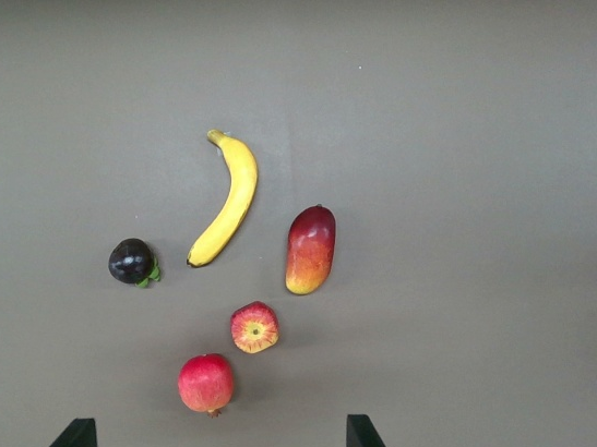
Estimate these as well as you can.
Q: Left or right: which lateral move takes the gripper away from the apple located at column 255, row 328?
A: left
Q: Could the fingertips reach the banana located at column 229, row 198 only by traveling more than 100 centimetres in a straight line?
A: no
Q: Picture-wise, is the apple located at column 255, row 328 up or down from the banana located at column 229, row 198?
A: down
